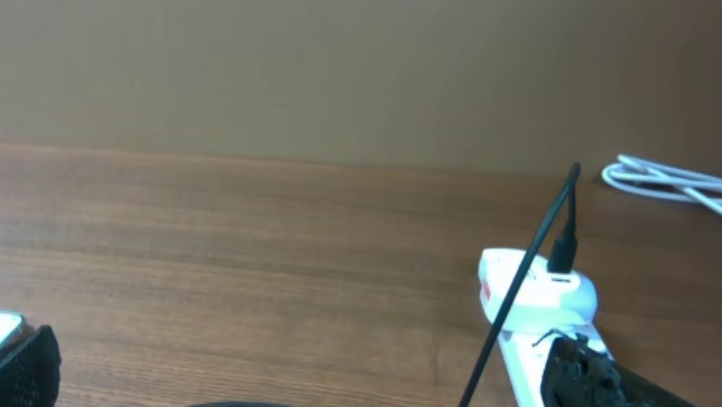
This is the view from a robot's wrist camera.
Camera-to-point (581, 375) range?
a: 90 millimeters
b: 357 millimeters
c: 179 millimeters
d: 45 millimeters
a: 90 millimeters
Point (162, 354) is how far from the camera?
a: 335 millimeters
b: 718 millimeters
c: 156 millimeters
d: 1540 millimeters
a: 335 millimeters
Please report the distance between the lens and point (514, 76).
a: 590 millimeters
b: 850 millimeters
a: 590 millimeters
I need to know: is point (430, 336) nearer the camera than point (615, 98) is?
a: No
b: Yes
b: Yes
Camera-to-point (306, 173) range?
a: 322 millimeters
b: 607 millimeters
b: 607 millimeters
